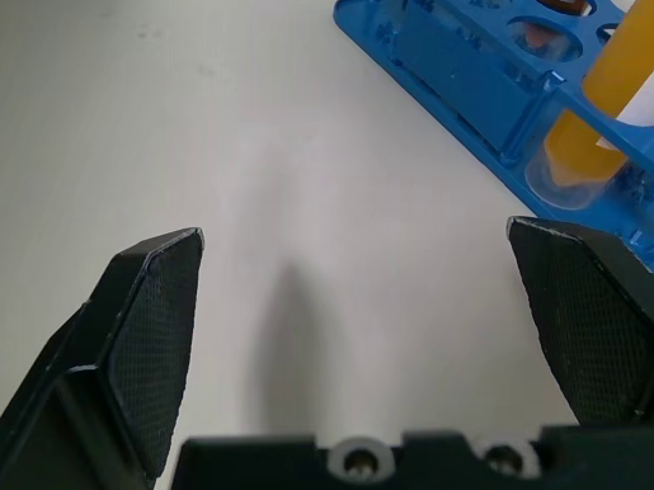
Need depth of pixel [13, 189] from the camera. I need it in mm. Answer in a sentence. It's about 159 mm away.
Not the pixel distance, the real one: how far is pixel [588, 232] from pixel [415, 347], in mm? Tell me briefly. ~78 mm
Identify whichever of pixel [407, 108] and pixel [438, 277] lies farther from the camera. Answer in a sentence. The more distant is pixel [407, 108].
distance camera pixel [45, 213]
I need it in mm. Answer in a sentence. That's 156 mm.
